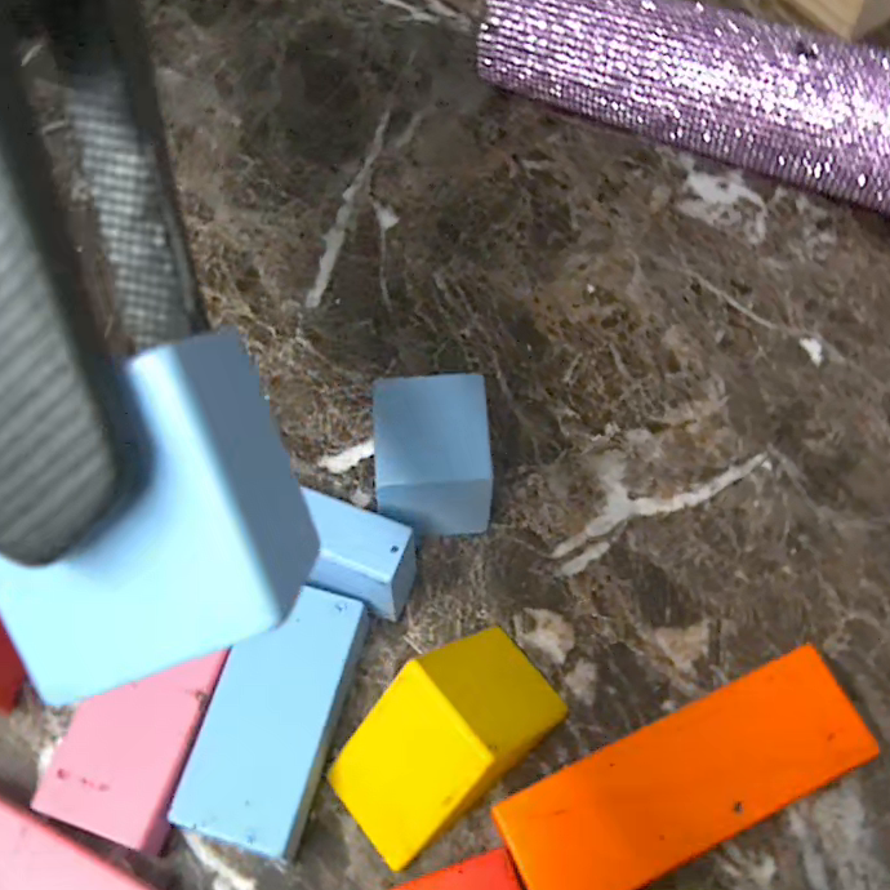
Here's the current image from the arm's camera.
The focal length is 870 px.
Was the camera aimed too far right to have the orange bar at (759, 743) centred?
No.
In the camera image, the orange bar is absent from which side of the blue block at (252, 775): left or right?
Left.
From which side should air be blown at the blue block at (252, 775) to move it away from the photo's middle, left or right?
Right.
